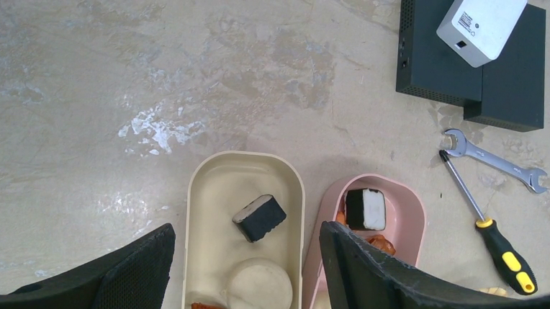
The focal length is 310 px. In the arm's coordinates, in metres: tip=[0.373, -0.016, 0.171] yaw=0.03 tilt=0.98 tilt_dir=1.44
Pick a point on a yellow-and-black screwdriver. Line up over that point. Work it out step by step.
Yellow-and-black screwdriver: at (515, 271)
Spot straight below the gripper: (220, 219)
Error right in the picture ≈ 0.339 m
Error up in the picture ≈ -0.061 m
Picture right, in the arm's axes = (cos(yaw), sin(yaw)) = (cos(0.03), sin(0.03)) = (1.000, 0.030)
Picture up, in the arm's axes = (-sin(yaw), cos(yaw)) = (-0.030, 1.000)
Move = error right × picture right + error up × picture up = 0.339 × (1.000, 0.030) + (-0.061) × (-0.030, 1.000) = (0.341, -0.051) m
New position = tip + move = (0.373, -0.016) + (0.341, -0.051) = (0.714, -0.067) m
Length of the move = √(0.341² + (-0.051)²) = 0.345 m
Lined up already (within 0.02 m)? 0.345 ≥ 0.02, so no
